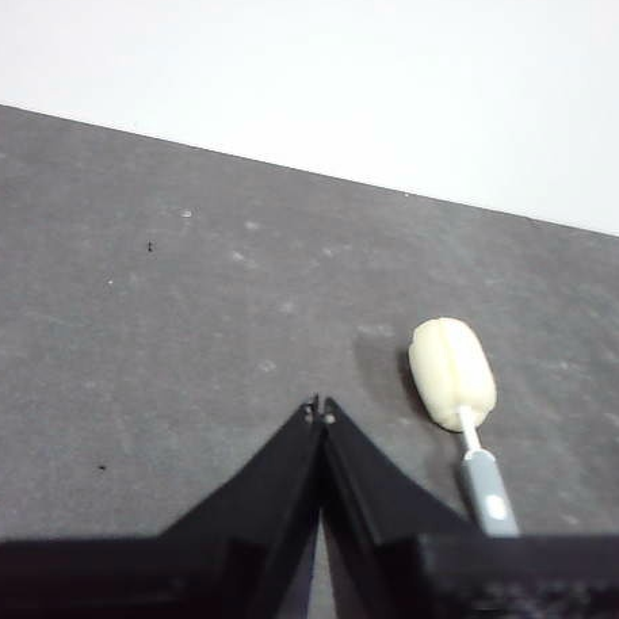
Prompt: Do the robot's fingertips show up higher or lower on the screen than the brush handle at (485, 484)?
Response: higher

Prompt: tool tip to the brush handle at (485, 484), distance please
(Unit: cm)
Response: 26.8

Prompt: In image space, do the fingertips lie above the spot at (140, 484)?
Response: yes

